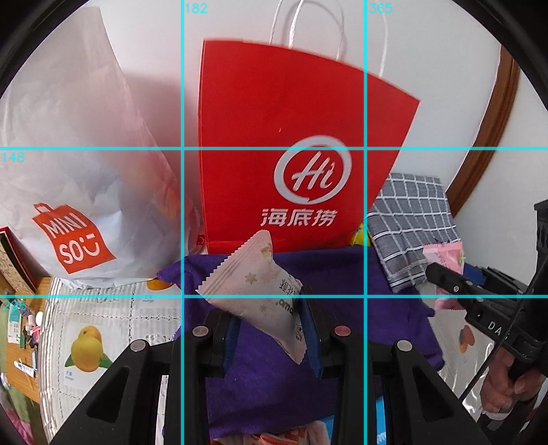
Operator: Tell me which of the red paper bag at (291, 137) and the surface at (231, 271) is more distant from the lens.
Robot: the red paper bag at (291, 137)
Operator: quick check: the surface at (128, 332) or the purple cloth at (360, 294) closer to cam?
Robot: the surface at (128, 332)
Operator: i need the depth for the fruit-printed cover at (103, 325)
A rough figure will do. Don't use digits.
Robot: nineteen centimetres
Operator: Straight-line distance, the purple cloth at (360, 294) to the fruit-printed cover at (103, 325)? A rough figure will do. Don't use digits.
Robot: thirty-seven centimetres
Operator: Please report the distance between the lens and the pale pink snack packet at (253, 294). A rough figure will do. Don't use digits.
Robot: nine centimetres
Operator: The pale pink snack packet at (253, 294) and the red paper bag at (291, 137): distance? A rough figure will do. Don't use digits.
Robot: fourteen centimetres
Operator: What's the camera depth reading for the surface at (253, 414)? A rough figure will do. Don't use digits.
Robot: sixteen centimetres
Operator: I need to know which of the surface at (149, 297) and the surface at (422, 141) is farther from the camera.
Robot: the surface at (422, 141)
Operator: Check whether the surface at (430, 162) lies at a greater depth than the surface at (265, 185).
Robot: yes
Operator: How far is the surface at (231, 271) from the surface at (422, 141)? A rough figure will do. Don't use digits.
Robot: forty-nine centimetres
